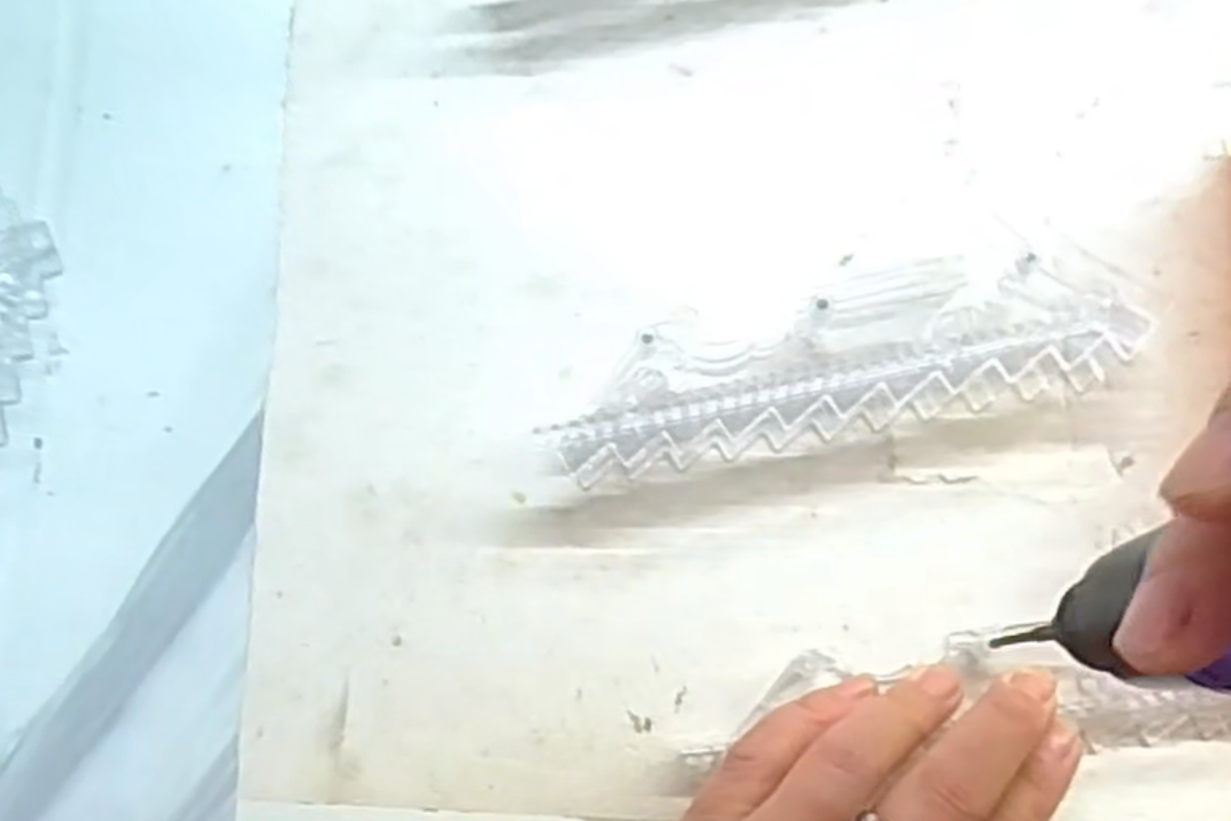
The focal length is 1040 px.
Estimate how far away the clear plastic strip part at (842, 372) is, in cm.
31.3
